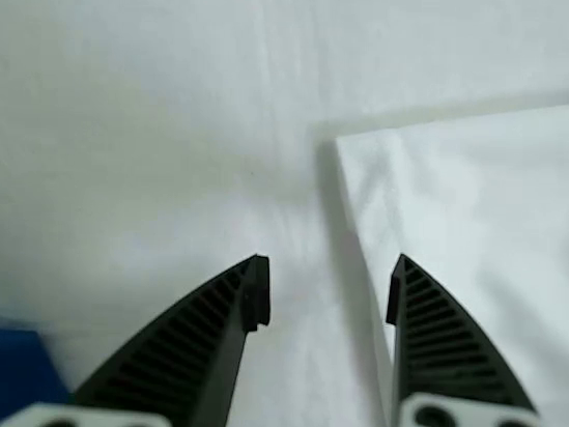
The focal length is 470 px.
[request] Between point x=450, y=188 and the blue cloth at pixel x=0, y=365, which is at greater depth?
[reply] the blue cloth at pixel x=0, y=365
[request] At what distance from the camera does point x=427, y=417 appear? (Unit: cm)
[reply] approx. 7.8 cm
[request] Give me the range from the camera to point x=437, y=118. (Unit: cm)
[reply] approx. 13.8 cm
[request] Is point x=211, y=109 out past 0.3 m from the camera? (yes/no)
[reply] no
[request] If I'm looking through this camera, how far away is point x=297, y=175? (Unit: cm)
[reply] approx. 14.6 cm
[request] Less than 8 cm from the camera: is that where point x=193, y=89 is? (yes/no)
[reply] no
